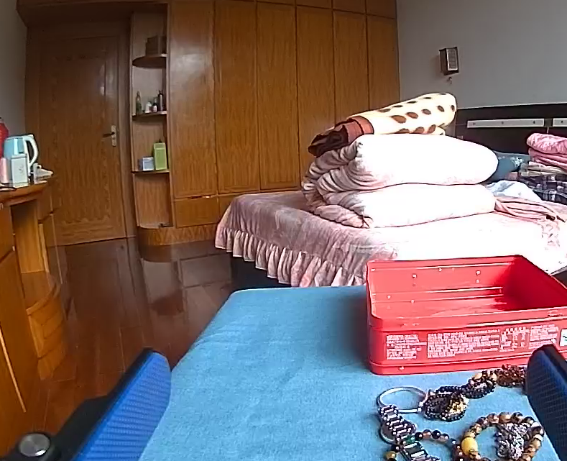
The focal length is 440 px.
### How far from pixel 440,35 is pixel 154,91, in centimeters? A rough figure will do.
259

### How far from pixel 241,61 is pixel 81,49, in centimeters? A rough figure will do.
152

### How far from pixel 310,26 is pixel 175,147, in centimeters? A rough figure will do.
163

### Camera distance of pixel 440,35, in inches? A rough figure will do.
139

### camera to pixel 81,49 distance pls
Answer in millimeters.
3488

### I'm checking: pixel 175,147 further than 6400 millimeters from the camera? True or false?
False

